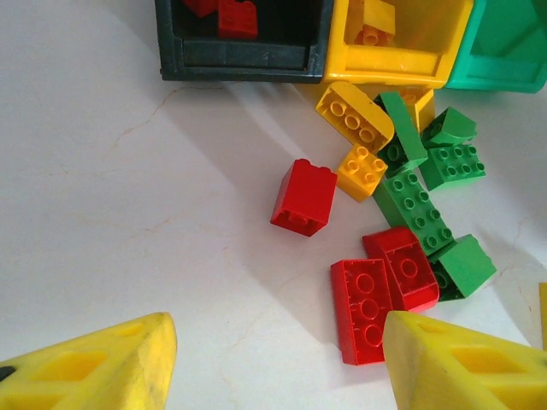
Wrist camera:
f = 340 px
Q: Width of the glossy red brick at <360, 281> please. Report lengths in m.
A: It's about 0.036 m across.
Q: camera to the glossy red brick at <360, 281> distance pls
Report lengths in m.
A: It's 0.221 m away.
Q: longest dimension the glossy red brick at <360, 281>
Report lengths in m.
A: Around 0.063 m, longest side.
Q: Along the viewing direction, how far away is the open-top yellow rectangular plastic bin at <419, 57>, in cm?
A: I'd say 28.0 cm.
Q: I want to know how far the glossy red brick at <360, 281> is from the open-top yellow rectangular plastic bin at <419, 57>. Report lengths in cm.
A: They're about 19.5 cm apart.
